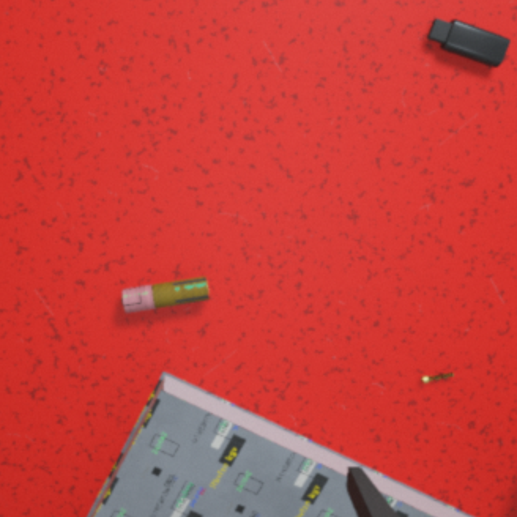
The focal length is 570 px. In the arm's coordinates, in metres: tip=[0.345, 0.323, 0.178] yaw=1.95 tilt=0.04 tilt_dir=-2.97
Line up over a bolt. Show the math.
Bolt: pixel (435, 377)
Going straight down, the gripper lands at: (173, 266)
Error right in the image ≈ 0.162 m
Error up in the image ≈ -0.068 m
Image right, in the arm's axes = (cos(yaw), sin(yaw)) = (cos(1.95), sin(1.95)) = (-0.370, 0.929)
Image up, in the arm's axes = (-sin(yaw), cos(yaw)) = (-0.929, -0.370)
Move = error right × image right + error up × image up = 0.162 × (-0.370, 0.929) + (-0.068) × (-0.929, -0.370) = (0.003, 0.176) m
Goal = tip + move = (0.345, 0.323) + (0.003, 0.176) = (0.348, 0.499) m
Distance to move = √(0.003² + 0.176²) = 0.176 m
Lined up before moving (within 0.02 m)? 0.176 ≥ 0.02, so no
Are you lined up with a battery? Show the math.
Battery: pixel (166, 293)
Going straight down, the gripper lands at: (173, 266)
Error right in the image ≈ -0.003 m
Error up in the image ≈ -0.014 m
Image right, in the arm's axes = (cos(yaw), sin(yaw)) = (cos(1.95), sin(1.95)) = (-0.370, 0.929)
Image up, in the arm's axes = (-sin(yaw), cos(yaw)) = (-0.929, -0.370)
Move = error right × image right + error up × image up = -0.003 × (-0.370, 0.929) + (-0.014) × (-0.929, -0.370) = (0.014, 0.002) m
Goal = tip + move = (0.345, 0.323) + (0.014, 0.002) = (0.359, 0.325) m
Distance to move = √(0.014² + 0.002²) = 0.014 m
Lined up (within 0.02 m)? 0.014 < 0.02, so yes
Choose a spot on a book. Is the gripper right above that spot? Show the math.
Book: pixel (240, 509)
Going straight down, the gripper lands at: (173, 266)
Error right in the image ≈ 0.042 m
Error up in the image ≈ -0.144 m
Image right, in the arm's axes = (cos(yaw), sin(yaw)) = (cos(1.95), sin(1.95)) = (-0.370, 0.929)
Image up, in the arm's axes = (-sin(yaw), cos(yaw)) = (-0.929, -0.370)
Move = error right × image right + error up × image up = 0.042 × (-0.370, 0.929) + (-0.144) × (-0.929, -0.370) = (0.118, 0.092) m
Goal = tip + move = (0.345, 0.323) + (0.118, 0.092) = (0.463, 0.415) m
Distance to move = √(0.118² + 0.092²) = 0.150 m
Lined up (within 0.02 m)? 0.150 ≥ 0.02, so no
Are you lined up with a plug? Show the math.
Plug: pixel (470, 41)
Going straight down, the gripper lands at: (173, 266)
Error right in the image ≈ 0.160 m
Error up in the image ≈ 0.126 m
Image right, in the arm's axes = (cos(yaw), sin(yaw)) = (cos(1.95), sin(1.95)) = (-0.370, 0.929)
Image up, in the arm's axes = (-sin(yaw), cos(yaw)) = (-0.929, -0.370)
Move = error right × image right + error up × image up = 0.160 × (-0.370, 0.929) + 0.126 × (-0.929, -0.370) = (-0.176, 0.102) m
Goal = tip + move = (0.345, 0.323) + (-0.176, 0.102) = (0.169, 0.425) m
Distance to move = √((-0.176)² + 0.102²) = 0.203 m
Lined up (within 0.02 m)? 0.203 ≥ 0.02, so no
